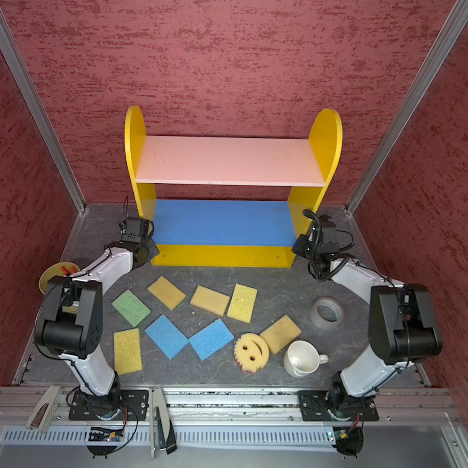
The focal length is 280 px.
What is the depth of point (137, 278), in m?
1.009
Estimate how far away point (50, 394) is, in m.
0.745
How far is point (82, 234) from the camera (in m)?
1.142
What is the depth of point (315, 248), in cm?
75.6
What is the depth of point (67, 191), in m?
1.172
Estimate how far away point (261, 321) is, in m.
0.909
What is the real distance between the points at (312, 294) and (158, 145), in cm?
70.5
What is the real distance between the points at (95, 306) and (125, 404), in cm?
41.3
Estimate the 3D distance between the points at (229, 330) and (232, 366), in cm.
10.2
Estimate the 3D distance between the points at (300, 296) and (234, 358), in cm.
31.8
